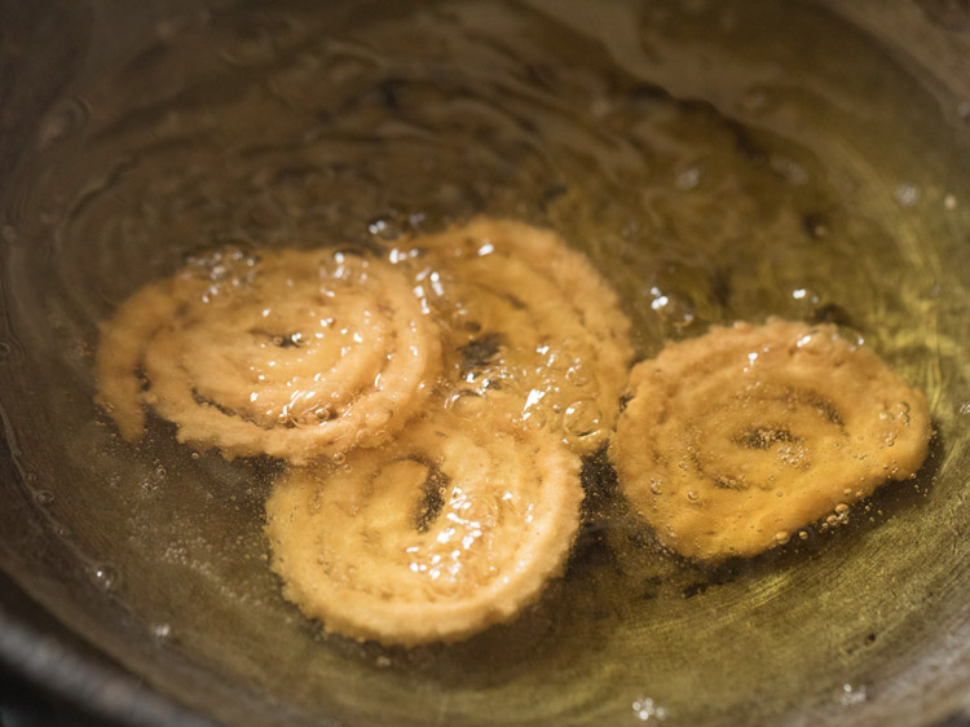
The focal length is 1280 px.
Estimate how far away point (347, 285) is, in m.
0.291
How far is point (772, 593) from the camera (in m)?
0.257
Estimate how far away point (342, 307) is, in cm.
28.5
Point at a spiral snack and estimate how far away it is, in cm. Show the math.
Position in the image: (272, 356)
Edges: (96, 366), (437, 346)
Span in the image = √((437 - 96)² + (366 - 346)²) = 342 px
Actual span ≈ 7.3 cm
Depth = focal length × actual span / span in the image = 1280 × 7.3 / 342 = 27.3 cm
